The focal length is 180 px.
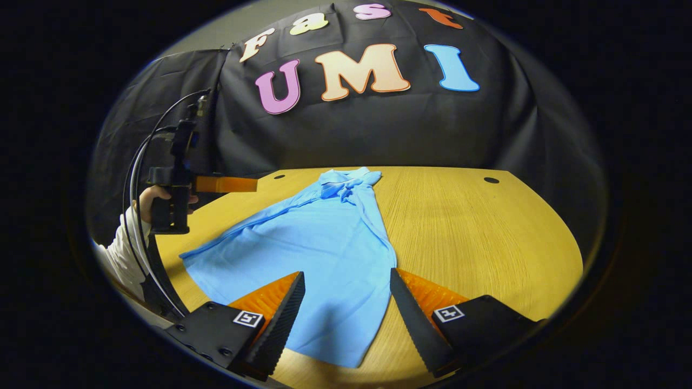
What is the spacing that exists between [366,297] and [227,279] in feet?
0.735

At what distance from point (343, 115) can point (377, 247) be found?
2.023ft

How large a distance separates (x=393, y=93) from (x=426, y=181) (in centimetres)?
40.7

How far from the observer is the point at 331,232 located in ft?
1.021

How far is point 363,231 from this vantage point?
0.978 ft

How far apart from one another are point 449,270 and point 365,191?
303 millimetres

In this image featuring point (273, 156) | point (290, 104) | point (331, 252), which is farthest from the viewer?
point (273, 156)

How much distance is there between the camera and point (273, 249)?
279mm

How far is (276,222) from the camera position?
0.364 meters

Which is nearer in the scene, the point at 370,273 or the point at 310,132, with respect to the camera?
the point at 370,273

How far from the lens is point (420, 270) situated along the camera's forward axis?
0.195 m

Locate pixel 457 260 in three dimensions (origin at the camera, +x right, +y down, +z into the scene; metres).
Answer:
(0.155, 0.097, 0.192)

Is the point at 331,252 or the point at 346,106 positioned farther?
the point at 346,106

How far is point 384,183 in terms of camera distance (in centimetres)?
50.8

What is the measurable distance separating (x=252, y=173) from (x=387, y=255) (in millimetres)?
957

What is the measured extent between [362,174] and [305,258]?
1.391ft

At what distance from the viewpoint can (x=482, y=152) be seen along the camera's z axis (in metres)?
0.509

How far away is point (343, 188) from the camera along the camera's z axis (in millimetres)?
463

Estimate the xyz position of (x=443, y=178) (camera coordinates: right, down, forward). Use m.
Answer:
(0.314, -0.078, 0.495)

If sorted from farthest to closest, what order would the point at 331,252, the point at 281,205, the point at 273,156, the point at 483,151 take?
1. the point at 273,156
2. the point at 483,151
3. the point at 281,205
4. the point at 331,252

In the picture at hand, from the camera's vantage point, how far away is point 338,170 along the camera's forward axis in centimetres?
75.3

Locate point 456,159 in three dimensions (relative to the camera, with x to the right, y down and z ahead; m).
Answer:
(0.433, -0.178, 0.571)
